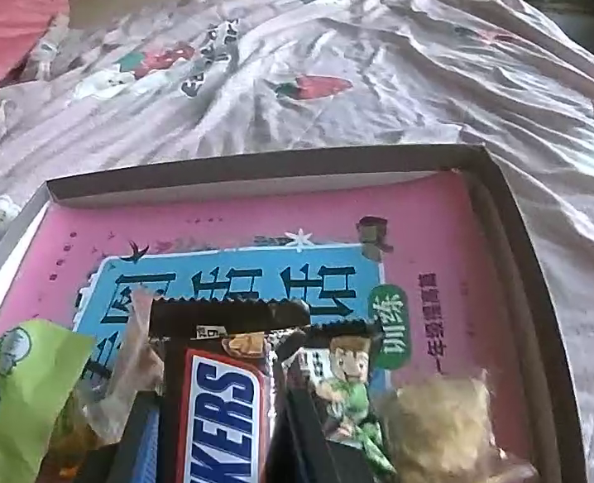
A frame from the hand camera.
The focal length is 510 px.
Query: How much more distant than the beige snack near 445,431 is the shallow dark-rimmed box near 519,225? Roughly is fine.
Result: The shallow dark-rimmed box near 519,225 sits 3 inches further back.
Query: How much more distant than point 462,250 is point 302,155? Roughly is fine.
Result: Point 302,155 sits 2 inches further back.
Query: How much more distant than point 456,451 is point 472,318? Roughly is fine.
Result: Point 472,318 sits 3 inches further back.
